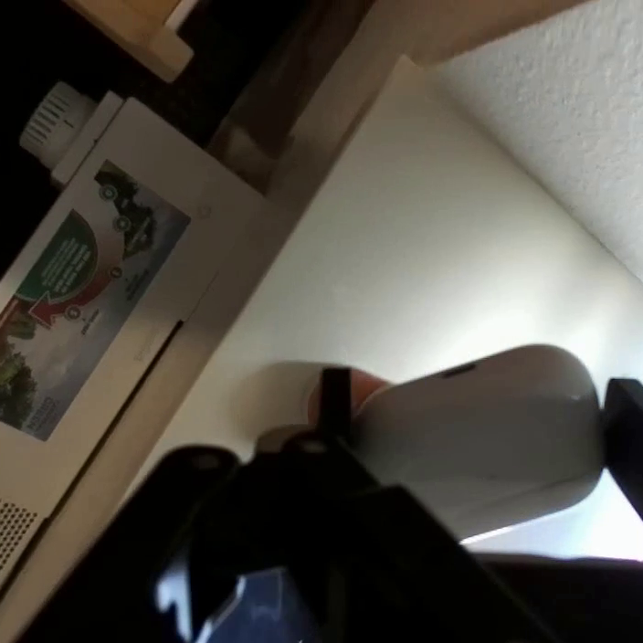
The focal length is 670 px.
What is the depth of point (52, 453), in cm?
51.0
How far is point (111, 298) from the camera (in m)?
0.51
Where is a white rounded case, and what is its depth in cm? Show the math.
Pixel: (489, 435)
Endpoints: (457, 366), (507, 526)
Apparent span = √((507 − 457)² + (526 − 366)²) = 168 px
Real span ≈ 4.1 cm
Distance = focal length × real span / apparent span = 670 × 4.1 / 168 = 16.4 cm
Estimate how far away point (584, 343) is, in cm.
49.4
